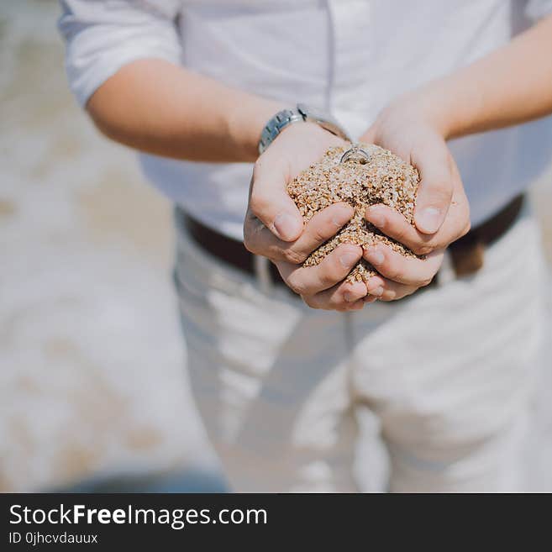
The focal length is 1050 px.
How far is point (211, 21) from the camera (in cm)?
98.2
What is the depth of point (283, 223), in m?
0.828
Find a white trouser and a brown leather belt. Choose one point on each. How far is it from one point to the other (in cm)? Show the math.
White trouser: pixel (371, 364), depth ≈ 109.0 cm
Brown leather belt: pixel (459, 249), depth ≈ 106.9 cm
Difference across the image ≈ 14.8 cm
Depth difference = 109.0 - 106.9 = 2.1 cm
Straight-line distance = √(difference across the image² + depth difference²) = √(14.8² + 2.1²) = 14.9 cm
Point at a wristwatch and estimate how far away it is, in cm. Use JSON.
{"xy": [299, 118], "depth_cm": 91.8}
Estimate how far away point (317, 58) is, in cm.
97.3
